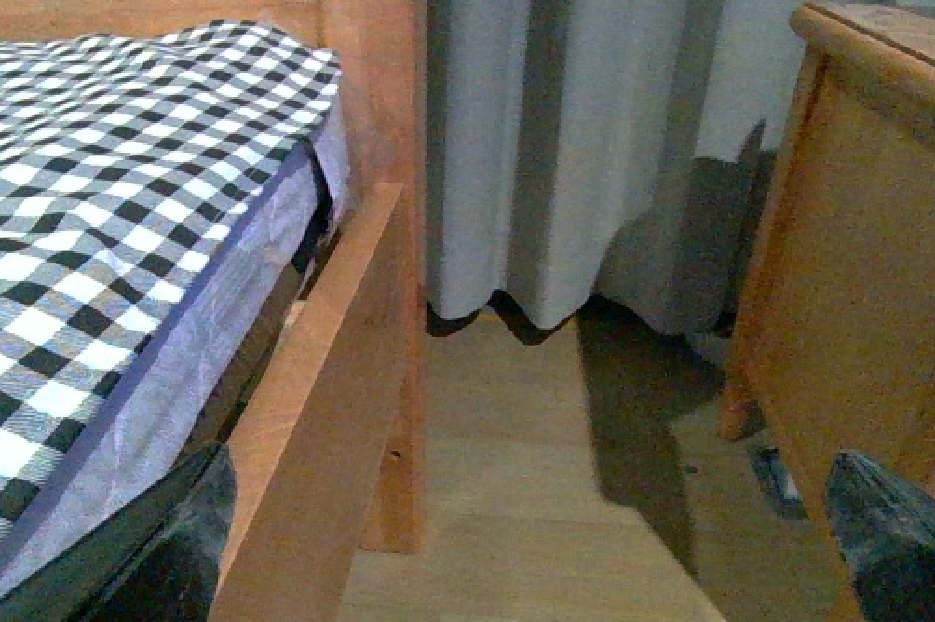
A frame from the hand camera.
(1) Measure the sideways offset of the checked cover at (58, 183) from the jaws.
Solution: Roughly 158mm to the left for the checked cover at (58, 183).
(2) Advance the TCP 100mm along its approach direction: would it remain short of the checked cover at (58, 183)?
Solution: yes
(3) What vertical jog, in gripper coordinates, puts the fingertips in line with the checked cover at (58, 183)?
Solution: The up/down move of the end effector in its own frame that lines it up with the checked cover at (58, 183) is 24mm down.
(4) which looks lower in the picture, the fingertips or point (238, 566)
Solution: Point (238, 566) is lower in the picture.
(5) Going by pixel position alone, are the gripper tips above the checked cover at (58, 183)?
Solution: No.
